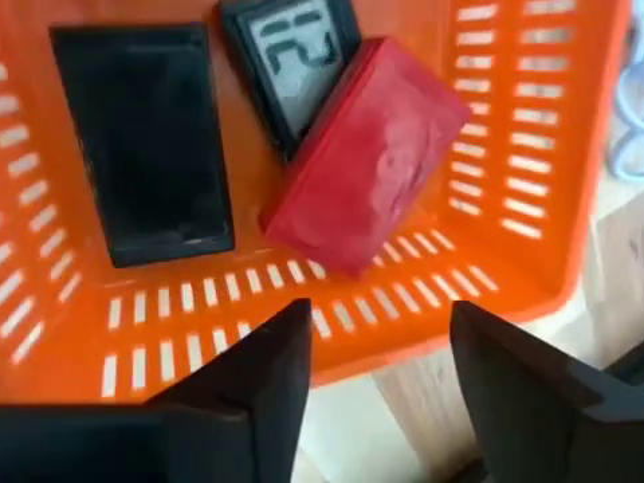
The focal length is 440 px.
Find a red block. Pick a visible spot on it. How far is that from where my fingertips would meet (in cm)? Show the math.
Where the fingertips would meet: at (384, 317), depth ~ 10.9 cm
Red block: at (392, 116), depth ~ 12.0 cm
Forward = object depth - fingertip depth = 12.0 - 10.9 = 1.1 cm
Right of the fingertips ~ 0.3 cm
Down from the fingertips ~ -5.3 cm
Total distance = sqrt(forward**2 + right**2 + down**2) = sqrt(1.1**2 + 0.3**2 + (-5.3)**2) = 5.4 cm
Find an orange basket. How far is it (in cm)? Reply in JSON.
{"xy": [50, 326], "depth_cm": 10.7}
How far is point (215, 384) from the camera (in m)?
0.064
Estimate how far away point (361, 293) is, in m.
0.137
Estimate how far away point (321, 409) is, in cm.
19.3
